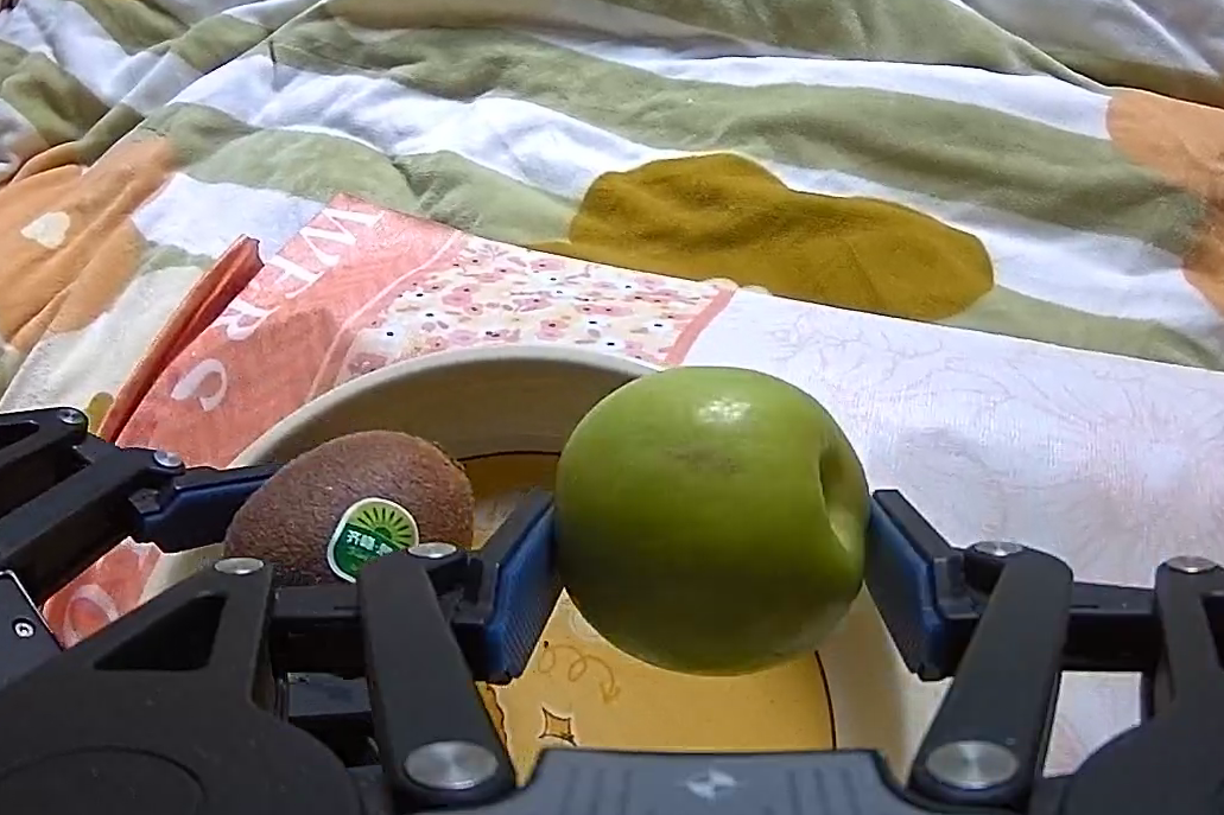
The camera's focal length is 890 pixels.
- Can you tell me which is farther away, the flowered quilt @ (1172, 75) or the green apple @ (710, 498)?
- the flowered quilt
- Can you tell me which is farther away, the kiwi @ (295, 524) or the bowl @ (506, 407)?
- the bowl
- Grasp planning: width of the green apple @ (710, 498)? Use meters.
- roughly 0.045 meters
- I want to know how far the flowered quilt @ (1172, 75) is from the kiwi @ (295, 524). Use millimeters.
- roughly 623 millimeters
